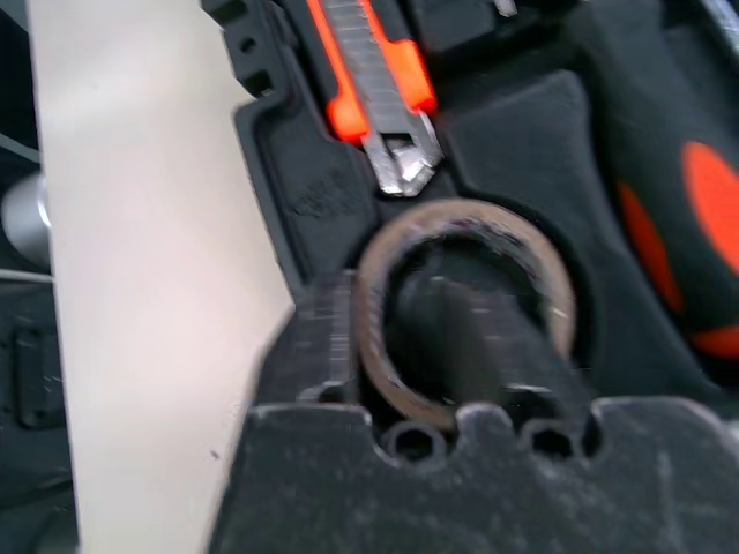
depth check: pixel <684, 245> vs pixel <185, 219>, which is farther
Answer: pixel <185, 219>
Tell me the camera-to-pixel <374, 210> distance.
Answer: approximately 11.3 centimetres
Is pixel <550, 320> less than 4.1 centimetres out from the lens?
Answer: no
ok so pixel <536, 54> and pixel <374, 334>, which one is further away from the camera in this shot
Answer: pixel <536, 54>
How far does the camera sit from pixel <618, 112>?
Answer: approximately 10.3 centimetres
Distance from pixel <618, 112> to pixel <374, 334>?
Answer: approximately 7.4 centimetres
